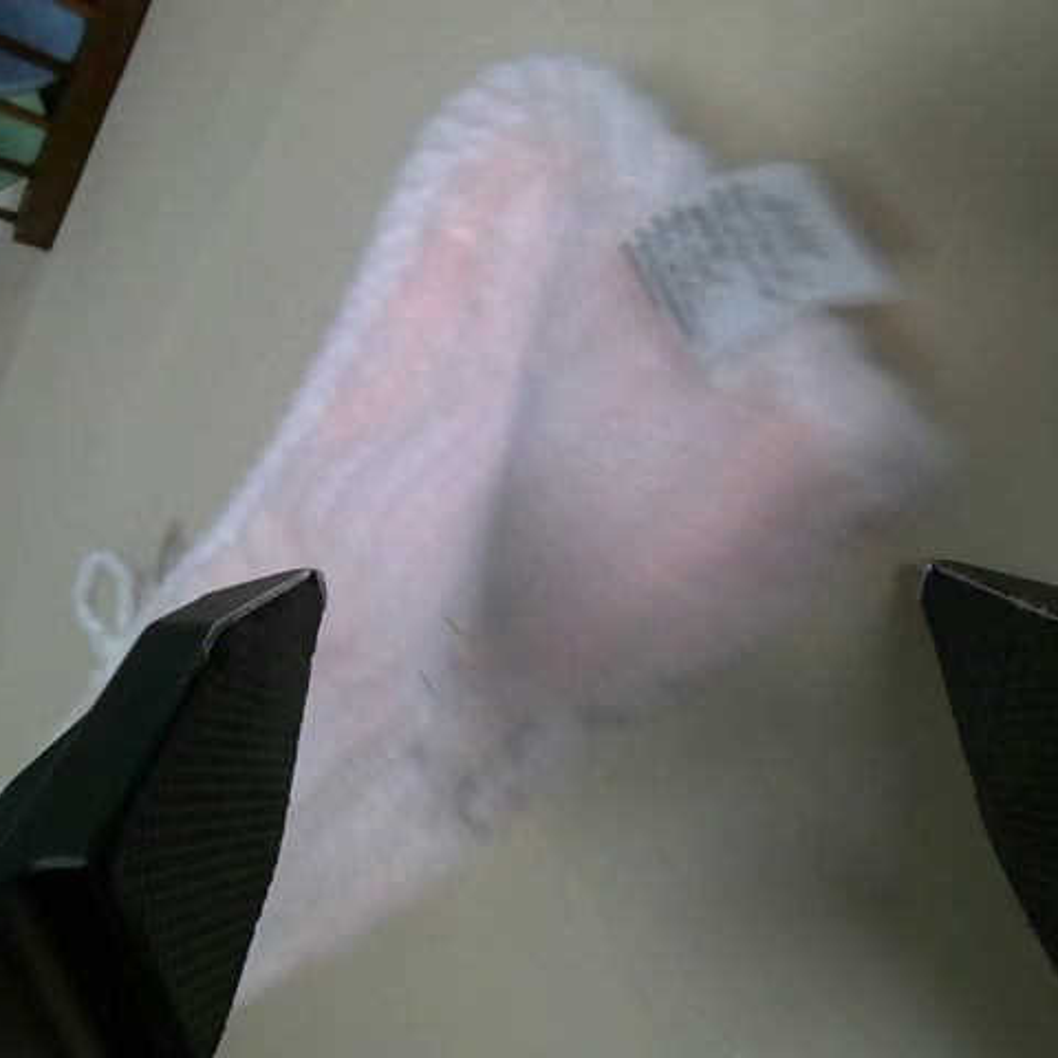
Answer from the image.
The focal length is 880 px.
the white tag span across ... 0.024 m.
depth of the white tag ... 0.101 m.
